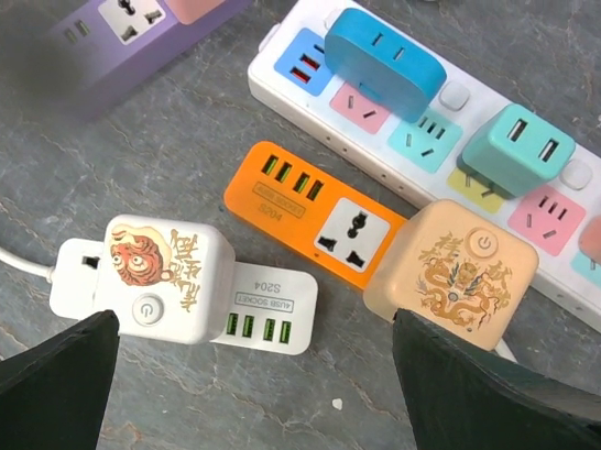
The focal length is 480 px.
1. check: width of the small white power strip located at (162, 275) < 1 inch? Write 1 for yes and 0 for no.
0
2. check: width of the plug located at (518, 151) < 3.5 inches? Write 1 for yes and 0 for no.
1
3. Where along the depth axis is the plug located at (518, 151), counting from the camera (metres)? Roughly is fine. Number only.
0.23
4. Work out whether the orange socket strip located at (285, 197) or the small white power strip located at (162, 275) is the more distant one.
orange socket strip
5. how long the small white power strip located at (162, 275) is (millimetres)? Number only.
157
